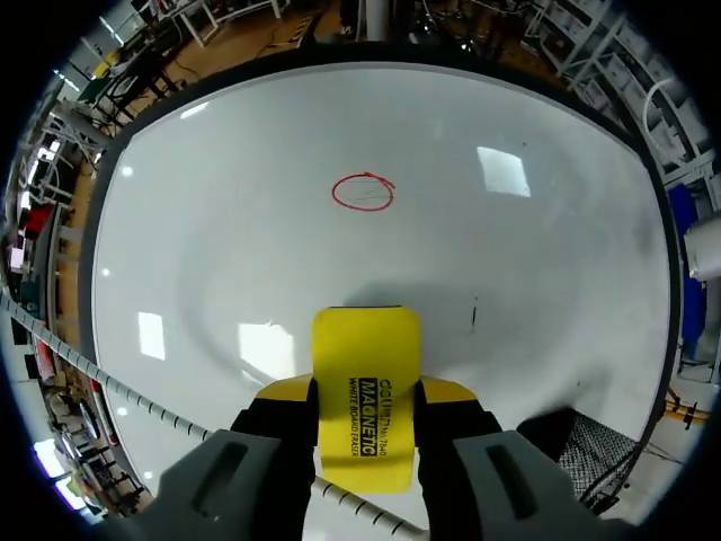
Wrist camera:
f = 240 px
Measure the red circle for me, longest side.
4.2 cm

Which is the closer of the two, the red circle or the eraser?
the eraser

Not the pixel distance, the real one: how far is the red circle @ (363,192) from the eraser @ (363,351)?
10.3 cm

